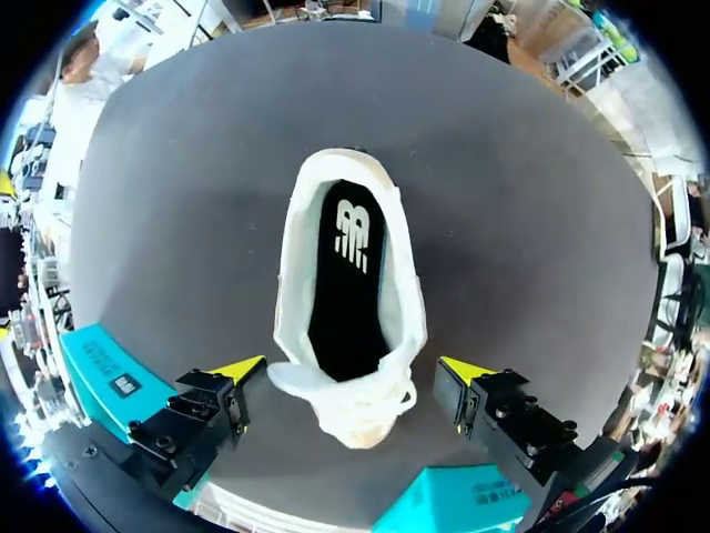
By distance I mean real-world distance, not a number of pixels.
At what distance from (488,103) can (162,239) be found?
0.482m

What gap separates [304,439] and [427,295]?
262mm

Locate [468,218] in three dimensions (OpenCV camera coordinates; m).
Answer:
(0.123, -0.057, 0.224)

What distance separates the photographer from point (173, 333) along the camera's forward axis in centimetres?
26.9

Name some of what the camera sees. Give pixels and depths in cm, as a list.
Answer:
- black insole [350, 279]: 19.5 cm

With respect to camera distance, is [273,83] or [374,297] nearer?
[374,297]

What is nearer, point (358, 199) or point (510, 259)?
point (358, 199)

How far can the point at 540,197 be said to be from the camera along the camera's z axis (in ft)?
0.696

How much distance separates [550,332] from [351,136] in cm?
35.6

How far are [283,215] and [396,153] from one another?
138 millimetres

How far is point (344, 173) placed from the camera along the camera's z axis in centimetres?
12.4

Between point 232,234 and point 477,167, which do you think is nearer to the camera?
point 477,167

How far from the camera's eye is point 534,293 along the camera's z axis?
225mm

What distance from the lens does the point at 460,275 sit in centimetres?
23.1

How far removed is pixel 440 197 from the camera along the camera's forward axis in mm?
224

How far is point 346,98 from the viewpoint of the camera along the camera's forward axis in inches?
8.62

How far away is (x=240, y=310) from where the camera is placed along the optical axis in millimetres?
254

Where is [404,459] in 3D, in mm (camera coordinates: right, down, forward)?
(76, 279, 261)
